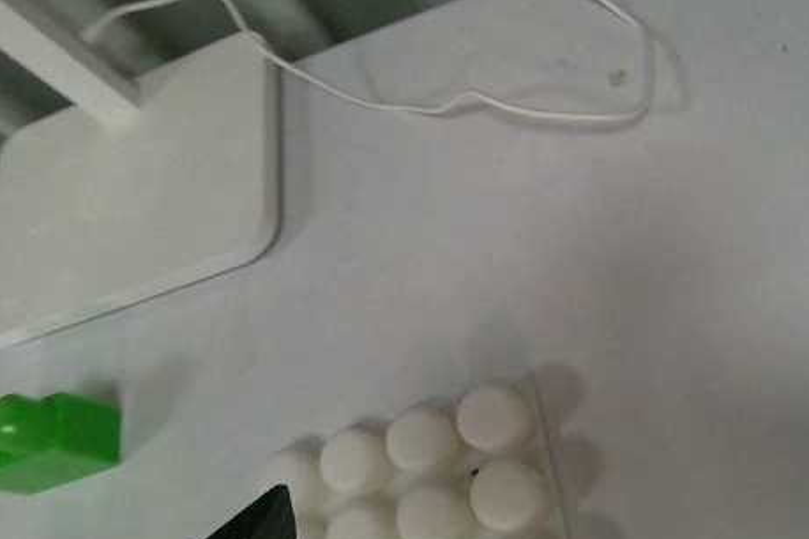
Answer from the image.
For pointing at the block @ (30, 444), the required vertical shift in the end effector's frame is down.
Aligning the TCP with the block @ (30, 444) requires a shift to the left.
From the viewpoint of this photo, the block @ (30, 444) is 32 cm away.
